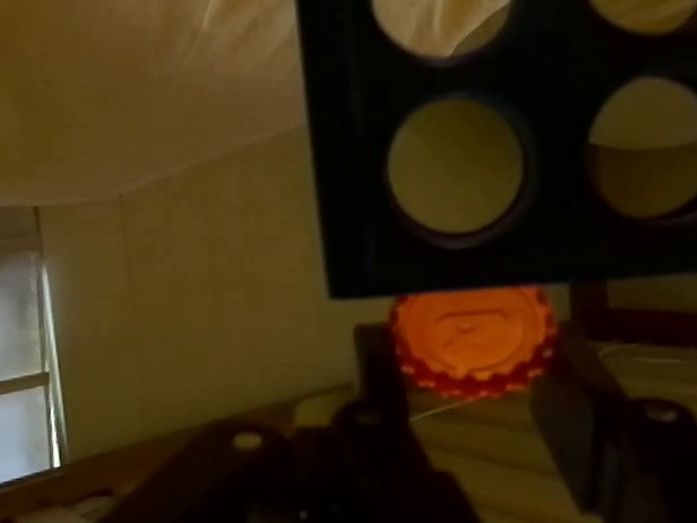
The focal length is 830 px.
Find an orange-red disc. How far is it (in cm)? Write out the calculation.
Location: (471, 342)
Edges: (395, 350), (555, 339)
Span in pixels = sqrt((555 - 395)^2 + (350 - 339)^2) = 160 px
Physical span ≈ 3.1 cm
Depth = focal length * physical span / span in pixels = 830 * 3.1 / 160 = 16.1 cm
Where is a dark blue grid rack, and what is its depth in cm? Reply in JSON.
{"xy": [554, 140], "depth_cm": 14.4}
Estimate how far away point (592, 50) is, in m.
0.14
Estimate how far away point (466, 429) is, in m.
1.38
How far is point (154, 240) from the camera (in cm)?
142.2
